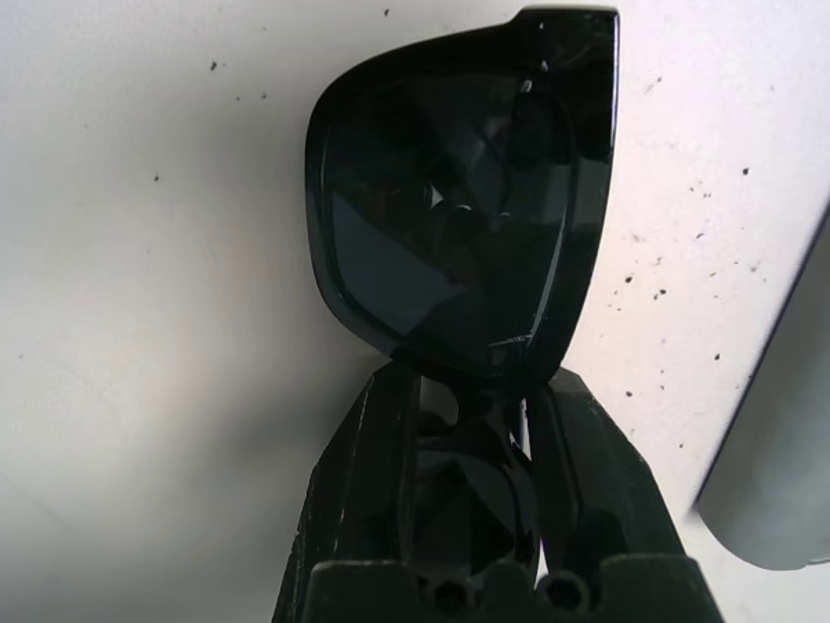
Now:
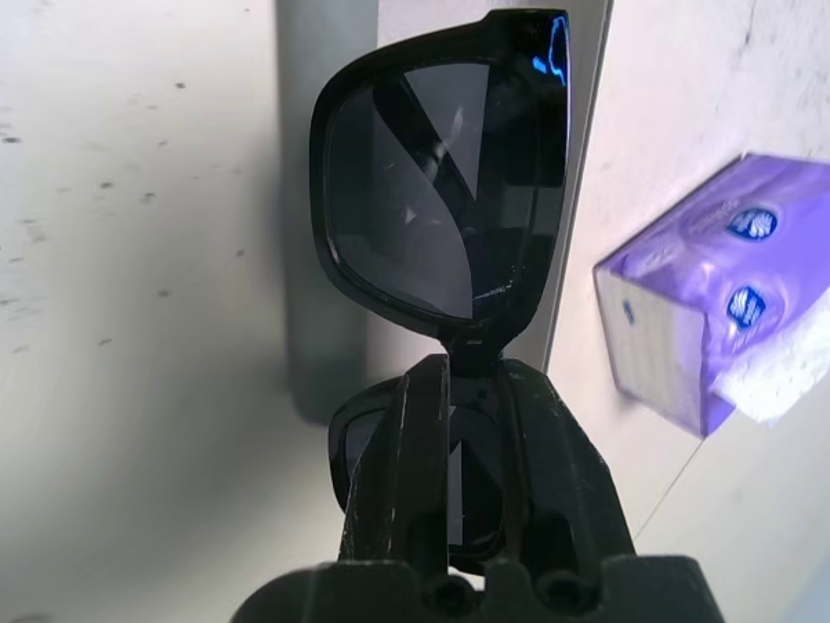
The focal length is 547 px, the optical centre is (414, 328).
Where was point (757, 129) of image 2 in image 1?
out of view
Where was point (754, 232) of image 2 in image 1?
out of view
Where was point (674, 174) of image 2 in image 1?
out of view
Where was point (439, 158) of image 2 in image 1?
moved
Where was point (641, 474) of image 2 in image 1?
out of view
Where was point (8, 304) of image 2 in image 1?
hidden
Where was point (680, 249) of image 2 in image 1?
out of view
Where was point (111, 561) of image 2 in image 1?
out of view
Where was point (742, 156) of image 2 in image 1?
out of view
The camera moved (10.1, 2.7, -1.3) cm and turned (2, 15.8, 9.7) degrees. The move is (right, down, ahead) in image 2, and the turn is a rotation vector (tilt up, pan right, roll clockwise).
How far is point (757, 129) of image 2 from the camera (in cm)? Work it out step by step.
Same point in image 1: out of view, so can't triangulate
Estimated depth ≈ 30.2 cm
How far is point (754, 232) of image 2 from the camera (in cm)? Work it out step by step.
Same point in image 1: out of view, so can't triangulate
Estimated depth ≈ 24.7 cm
